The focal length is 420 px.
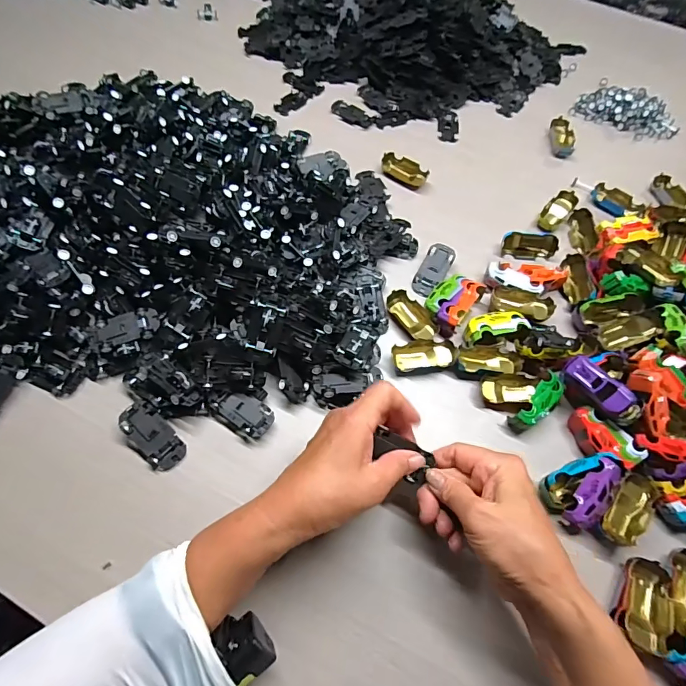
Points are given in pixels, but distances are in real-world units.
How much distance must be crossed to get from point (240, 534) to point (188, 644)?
0.229 ft

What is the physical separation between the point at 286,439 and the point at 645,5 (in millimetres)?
2116

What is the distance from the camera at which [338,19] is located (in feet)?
2.16

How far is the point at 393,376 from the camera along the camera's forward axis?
1.395 feet

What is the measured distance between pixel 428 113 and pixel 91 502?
631mm

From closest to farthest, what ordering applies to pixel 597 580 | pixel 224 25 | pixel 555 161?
pixel 597 580
pixel 555 161
pixel 224 25

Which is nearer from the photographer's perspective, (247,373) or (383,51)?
(247,373)

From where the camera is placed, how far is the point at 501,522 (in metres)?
0.28

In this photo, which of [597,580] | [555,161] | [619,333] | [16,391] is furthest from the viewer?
[555,161]

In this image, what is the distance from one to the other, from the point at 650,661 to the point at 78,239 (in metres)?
0.63

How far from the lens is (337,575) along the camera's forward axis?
338 mm

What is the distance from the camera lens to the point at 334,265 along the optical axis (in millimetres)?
458

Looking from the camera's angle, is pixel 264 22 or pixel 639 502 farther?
pixel 264 22

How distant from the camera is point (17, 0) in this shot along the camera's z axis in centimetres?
69.8

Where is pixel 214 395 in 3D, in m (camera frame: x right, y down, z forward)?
(-0.118, 0.048, 0.386)

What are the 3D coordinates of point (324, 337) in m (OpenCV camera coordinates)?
(-0.017, -0.005, 0.393)

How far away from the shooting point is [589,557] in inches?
13.93

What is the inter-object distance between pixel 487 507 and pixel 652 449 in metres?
0.20

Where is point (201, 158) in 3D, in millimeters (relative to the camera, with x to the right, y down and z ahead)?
(-154, -201, 460)

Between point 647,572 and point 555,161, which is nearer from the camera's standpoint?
point 647,572

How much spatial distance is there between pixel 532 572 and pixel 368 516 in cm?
13.9

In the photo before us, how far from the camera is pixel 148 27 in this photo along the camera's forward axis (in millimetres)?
684

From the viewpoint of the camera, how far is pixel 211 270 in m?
0.40
